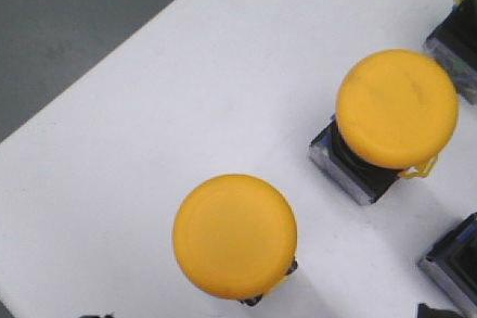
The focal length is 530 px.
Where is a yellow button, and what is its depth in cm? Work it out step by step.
Pixel: (234, 227)
Edges: (234, 175), (234, 299)
Apparent size = 299 − 175 = 124 px
Actual size ≈ 3.7 cm
Distance = focal length × actual size / apparent size = 530 × 3.7 / 124 = 15.8 cm
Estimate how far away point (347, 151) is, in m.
0.197
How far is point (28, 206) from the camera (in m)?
0.236
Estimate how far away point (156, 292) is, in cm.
23.1
